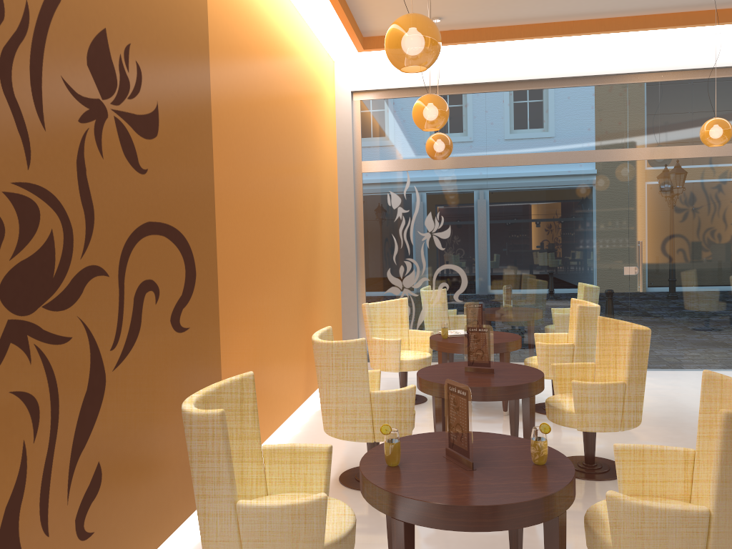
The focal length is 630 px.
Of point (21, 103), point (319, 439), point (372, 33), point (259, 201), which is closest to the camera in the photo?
point (21, 103)

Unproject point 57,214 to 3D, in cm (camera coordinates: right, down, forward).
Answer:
(-119, -23, 244)

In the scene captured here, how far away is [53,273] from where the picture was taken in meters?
2.41

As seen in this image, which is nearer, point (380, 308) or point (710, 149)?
point (380, 308)

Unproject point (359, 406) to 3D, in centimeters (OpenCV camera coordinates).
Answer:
(-4, 82, 395)

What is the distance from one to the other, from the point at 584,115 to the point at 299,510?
6567mm

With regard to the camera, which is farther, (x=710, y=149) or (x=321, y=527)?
(x=710, y=149)

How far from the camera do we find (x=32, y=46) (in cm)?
232

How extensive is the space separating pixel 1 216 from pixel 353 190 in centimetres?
592

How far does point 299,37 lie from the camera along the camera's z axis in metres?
6.17

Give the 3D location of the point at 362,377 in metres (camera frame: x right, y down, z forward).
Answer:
(-0.02, 0.64, 3.91)

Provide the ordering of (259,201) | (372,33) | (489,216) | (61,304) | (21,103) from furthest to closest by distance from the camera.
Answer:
(489,216)
(372,33)
(259,201)
(61,304)
(21,103)

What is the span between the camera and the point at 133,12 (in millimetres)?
3038

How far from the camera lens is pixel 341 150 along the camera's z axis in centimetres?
790

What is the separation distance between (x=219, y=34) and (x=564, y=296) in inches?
205

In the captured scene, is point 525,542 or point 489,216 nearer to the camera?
point 525,542

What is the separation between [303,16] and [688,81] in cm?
448

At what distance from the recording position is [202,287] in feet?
12.4

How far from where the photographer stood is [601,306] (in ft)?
24.9

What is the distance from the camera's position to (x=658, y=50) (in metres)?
7.29

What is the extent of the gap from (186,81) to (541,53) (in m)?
5.17

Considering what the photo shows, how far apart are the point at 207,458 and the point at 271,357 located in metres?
2.79

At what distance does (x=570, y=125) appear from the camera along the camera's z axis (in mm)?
7555
